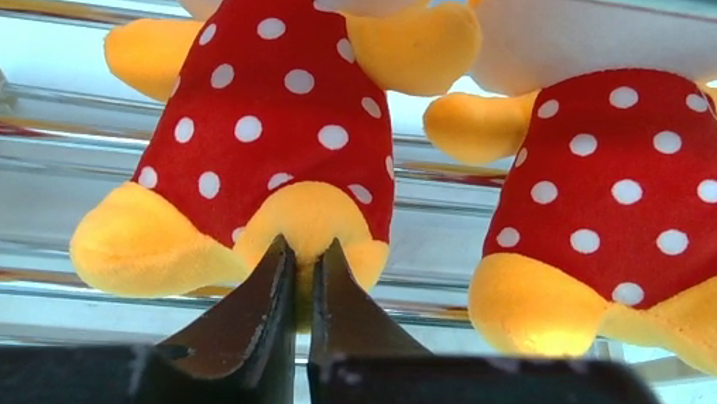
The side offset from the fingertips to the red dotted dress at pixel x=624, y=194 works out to 3.7 inches to the right.
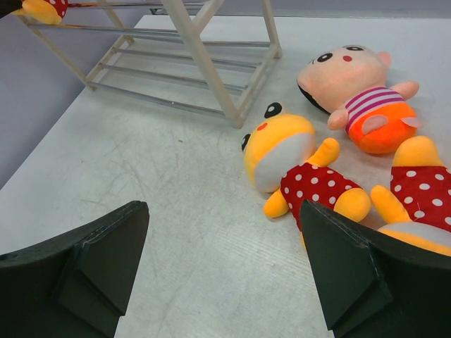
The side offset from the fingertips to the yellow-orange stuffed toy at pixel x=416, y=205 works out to 7.7 inches to the right.
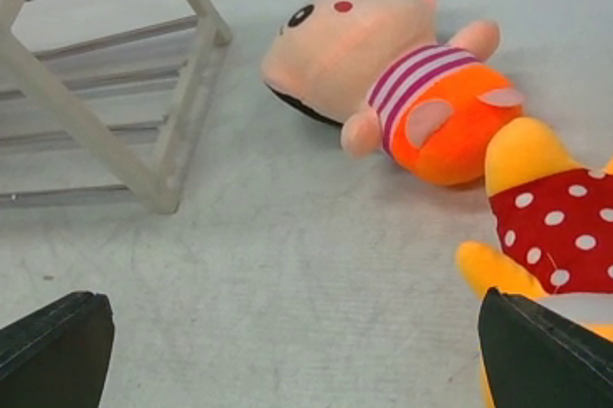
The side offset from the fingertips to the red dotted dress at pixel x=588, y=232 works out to 5.4 inches to the right.
